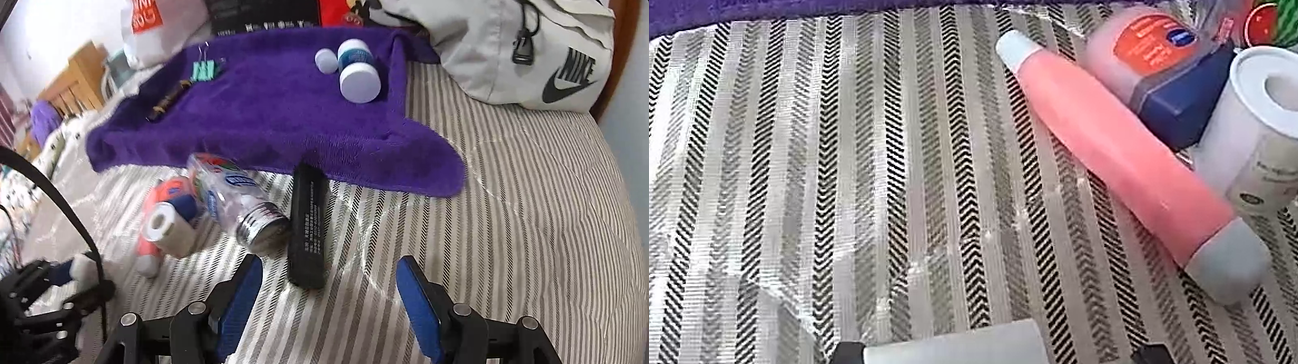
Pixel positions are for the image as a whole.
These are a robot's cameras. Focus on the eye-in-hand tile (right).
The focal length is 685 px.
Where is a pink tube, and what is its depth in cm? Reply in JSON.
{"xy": [1140, 167], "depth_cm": 15.1}
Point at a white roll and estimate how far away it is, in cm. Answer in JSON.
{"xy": [1274, 128], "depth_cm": 14.0}
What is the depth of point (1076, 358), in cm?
13.3
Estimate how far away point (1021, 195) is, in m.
0.156
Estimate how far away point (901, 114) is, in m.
0.166
